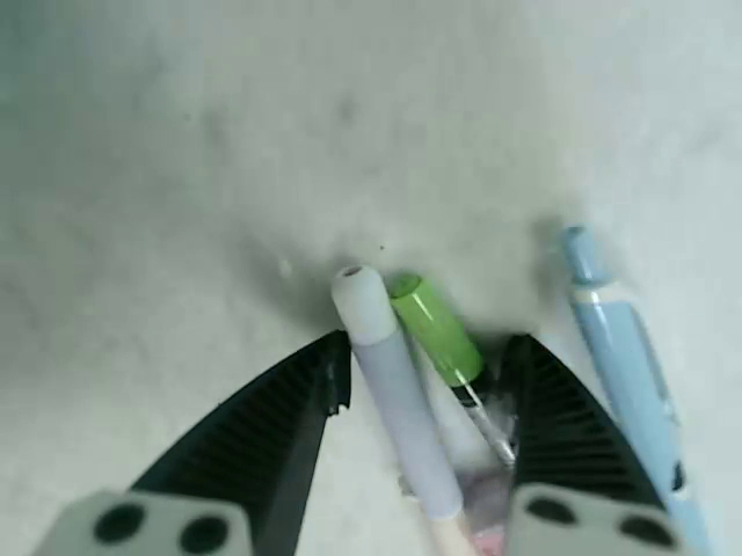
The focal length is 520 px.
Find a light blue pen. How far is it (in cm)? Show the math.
Pixel: (611, 327)
Edges: (610, 402), (663, 382)
Size in the image = √((663 - 610)² + (402 - 382)²) = 57 px
Physical size ≈ 1.3 cm
Distance = focal length · physical size / size in the image = 520 · 1.3 / 57 = 11.9 cm
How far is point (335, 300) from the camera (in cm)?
12.1
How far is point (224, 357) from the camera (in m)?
0.136
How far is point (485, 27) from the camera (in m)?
0.095
